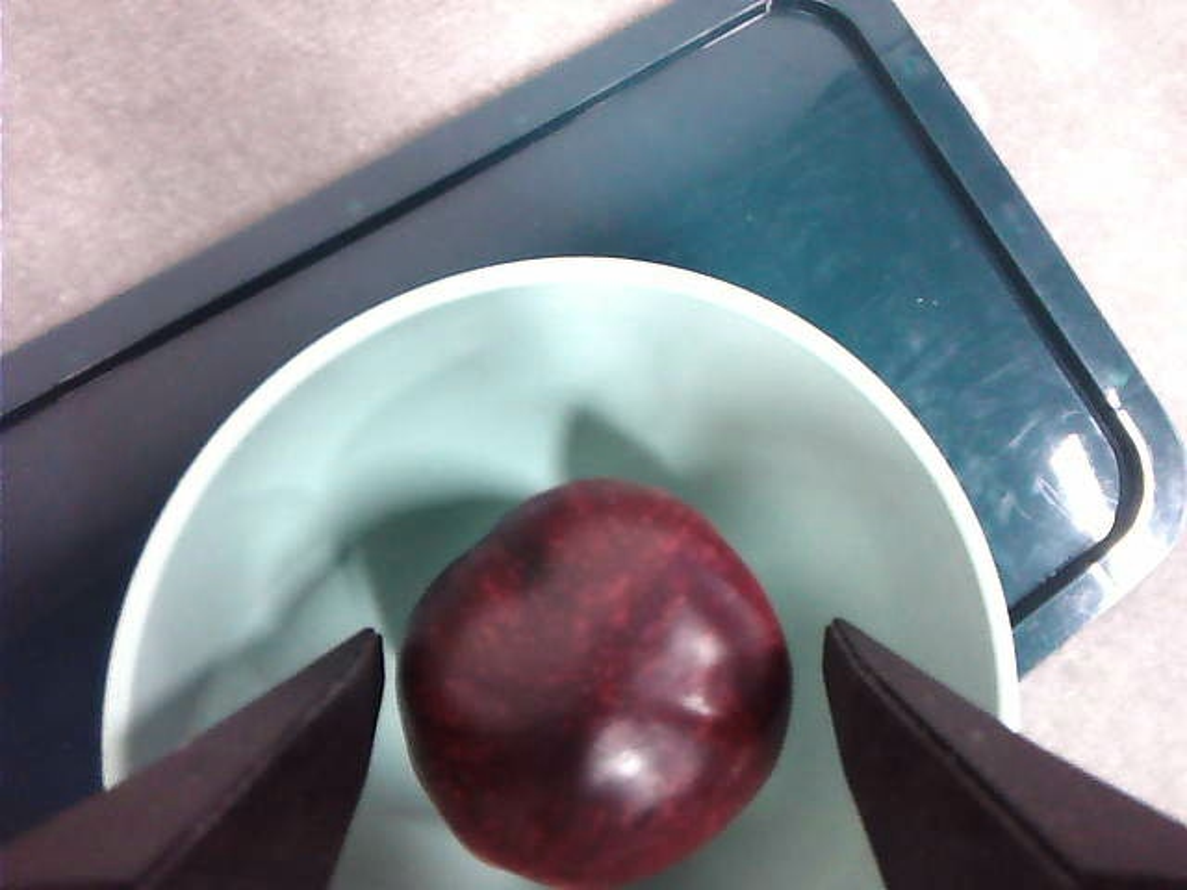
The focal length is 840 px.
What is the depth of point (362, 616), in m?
0.158
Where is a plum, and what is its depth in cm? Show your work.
Pixel: (594, 679)
Opposite edges: (443, 818), (745, 563)
Apparent size = √((745 - 443)² + (818 - 563)²) = 395 px
True size ≈ 5.5 cm
Depth = focal length × true size / apparent size = 840 × 5.5 / 395 = 11.7 cm
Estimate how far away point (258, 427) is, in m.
0.111
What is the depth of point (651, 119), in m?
0.188
